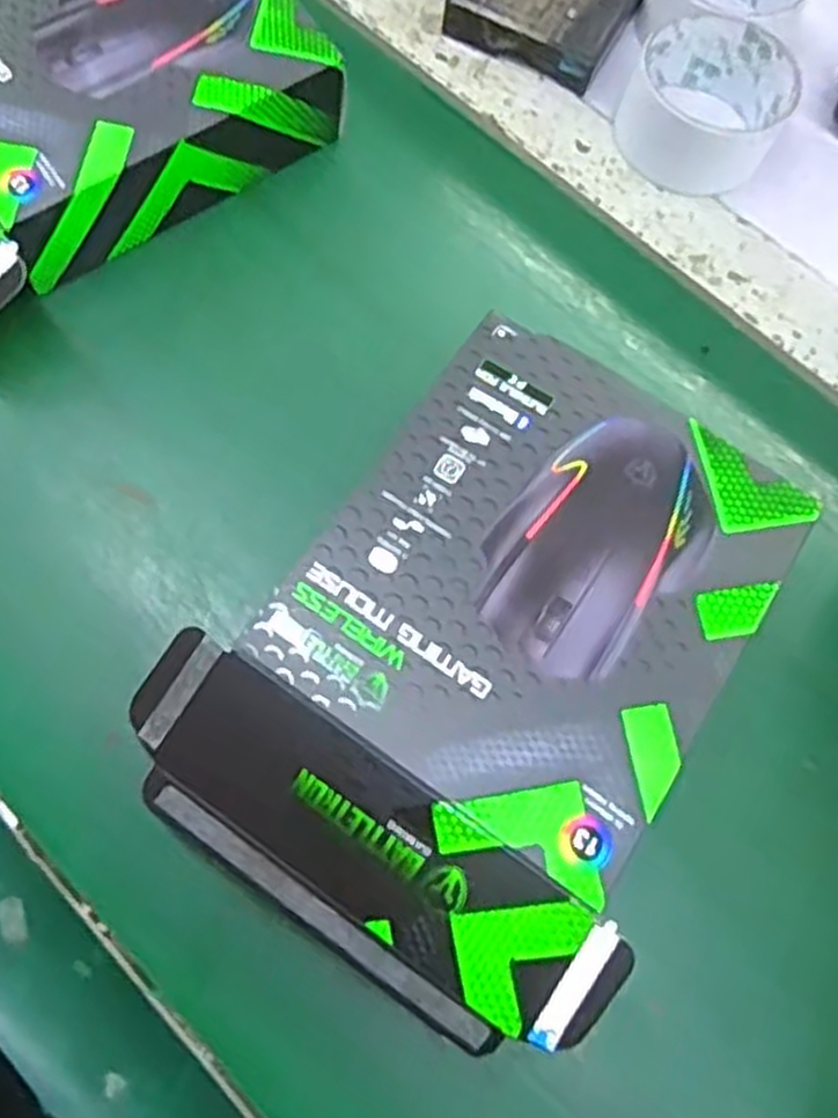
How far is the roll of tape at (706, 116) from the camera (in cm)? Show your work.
Edge pixels: (755, 24), (655, 186)
Real size ≈ 10.1 cm
Size in the image = √((755 - 655)² + (186 - 24)²) = 190 px
Focal length ≈ 880 px
Distance = focal length × real size / size in the image = 880 × 10.1 / 190 = 46.8 cm
